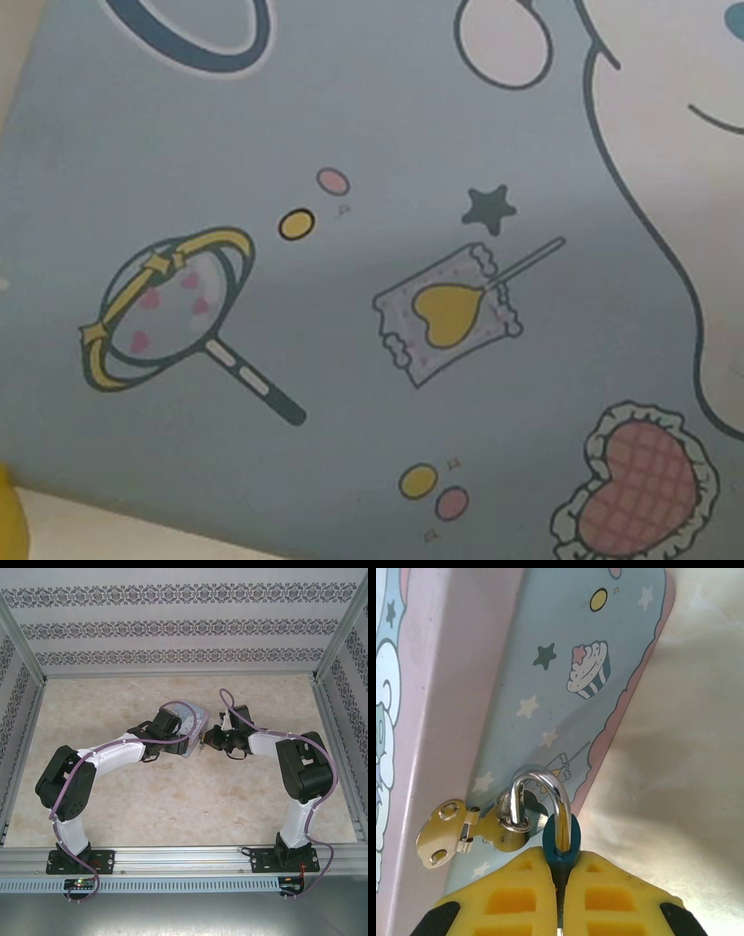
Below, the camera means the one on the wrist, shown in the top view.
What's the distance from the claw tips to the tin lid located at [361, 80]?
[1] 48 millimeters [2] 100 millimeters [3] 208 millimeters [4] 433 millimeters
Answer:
1
